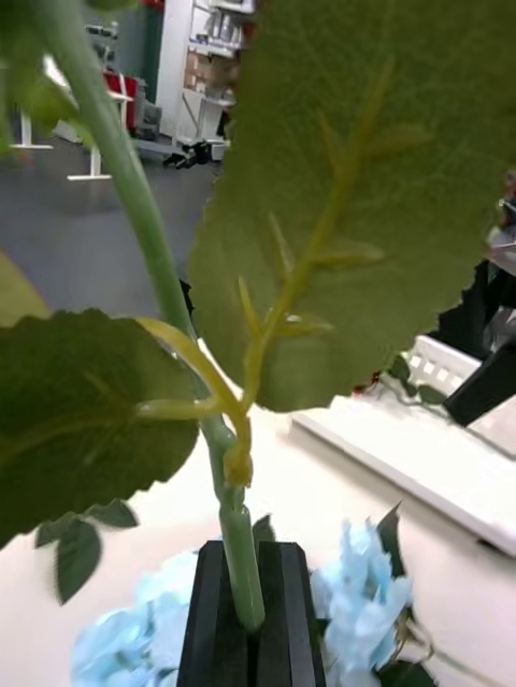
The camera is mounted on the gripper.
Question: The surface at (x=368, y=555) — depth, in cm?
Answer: 34.8 cm

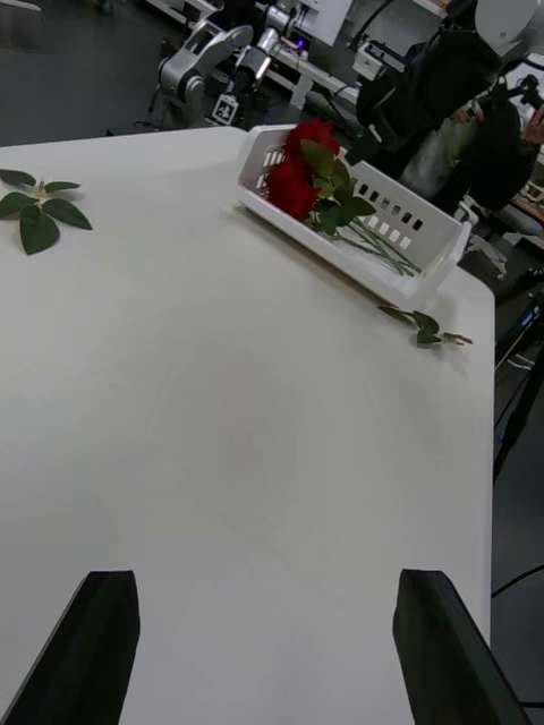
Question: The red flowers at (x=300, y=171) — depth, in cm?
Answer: 71.6 cm

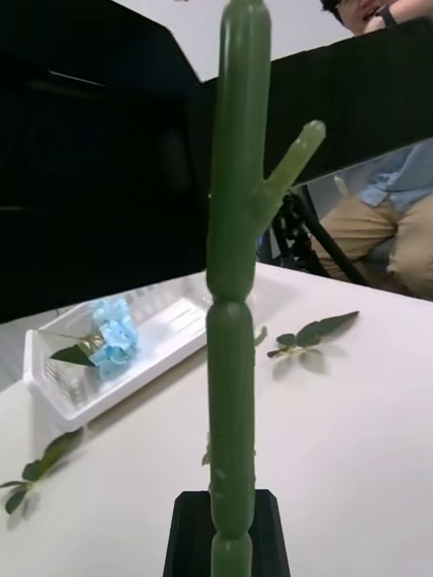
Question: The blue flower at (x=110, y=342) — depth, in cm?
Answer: 70.5 cm

